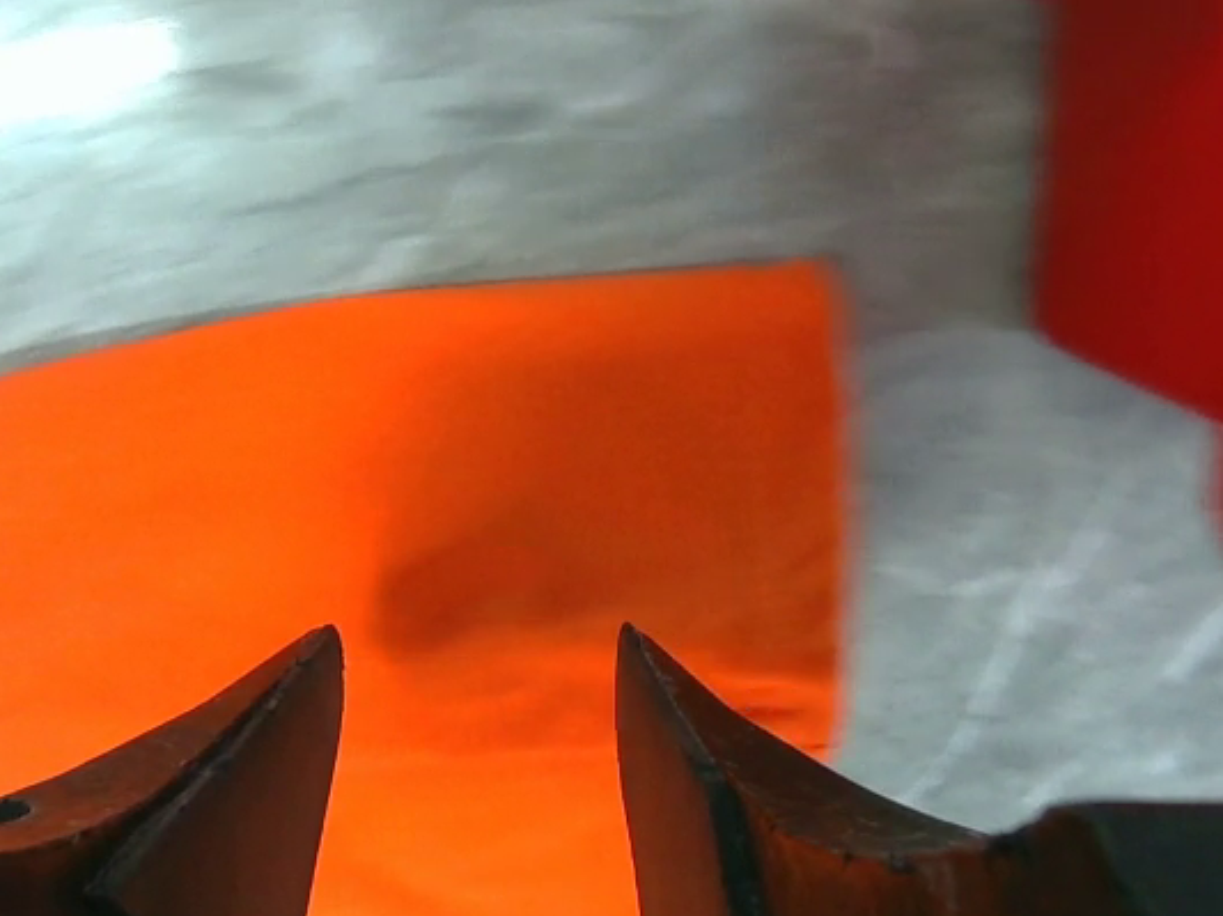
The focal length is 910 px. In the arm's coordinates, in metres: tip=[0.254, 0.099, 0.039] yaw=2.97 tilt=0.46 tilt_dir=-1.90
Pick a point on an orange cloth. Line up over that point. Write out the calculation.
Orange cloth: at (12, 570)
Where the gripper would land: (470, 584)
Gap right in the image ≈ -0.083 m
Gap up in the image ≈ 0.006 m
Image right, in the arm's axes = (cos(yaw), sin(yaw)) = (cos(2.97), sin(2.97)) = (-0.985, 0.171)
Image up, in the arm's axes = (-sin(yaw), cos(yaw)) = (-0.171, -0.985)
Move = gap right × image right + gap up × image up = -0.083 × (-0.985, 0.171) + 0.006 × (-0.171, -0.985) = (0.081, -0.020) m
Target = tip + move = (0.254, 0.099) + (0.081, -0.020) = (0.335, 0.079) m
Distance to move = √(0.081² + (-0.020)²) = 0.083 m
Lined up to begin with (within 0.02 m)? 0.083 ≥ 0.02, so no
